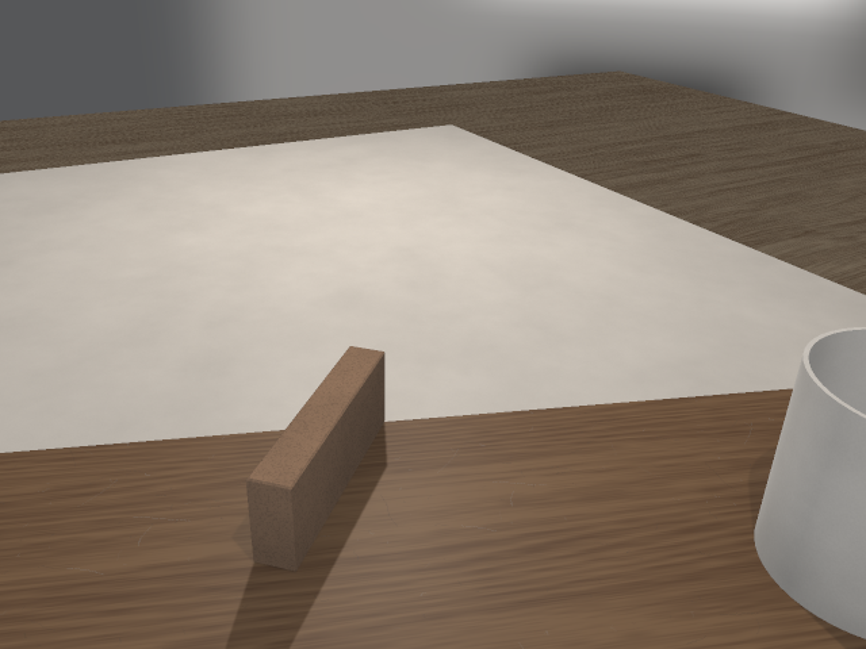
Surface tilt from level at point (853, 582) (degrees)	90
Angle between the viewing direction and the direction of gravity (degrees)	63
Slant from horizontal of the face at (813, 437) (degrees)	90
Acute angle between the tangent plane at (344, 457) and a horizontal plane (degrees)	90
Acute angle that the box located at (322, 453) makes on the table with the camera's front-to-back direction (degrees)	14
